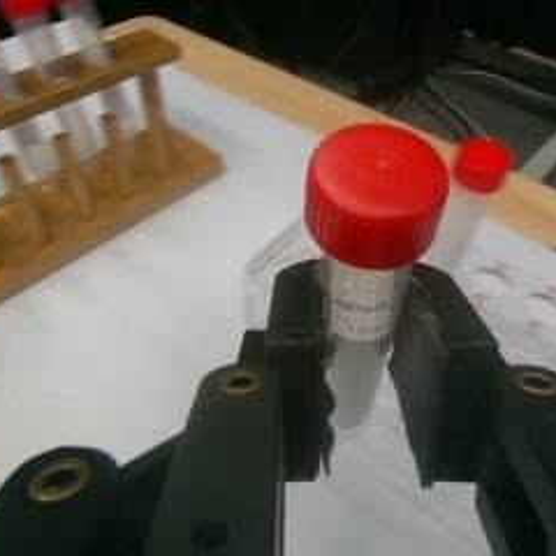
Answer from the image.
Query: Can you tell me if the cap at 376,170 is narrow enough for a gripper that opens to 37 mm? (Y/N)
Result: Y
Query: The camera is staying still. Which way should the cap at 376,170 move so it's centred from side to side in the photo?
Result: Left
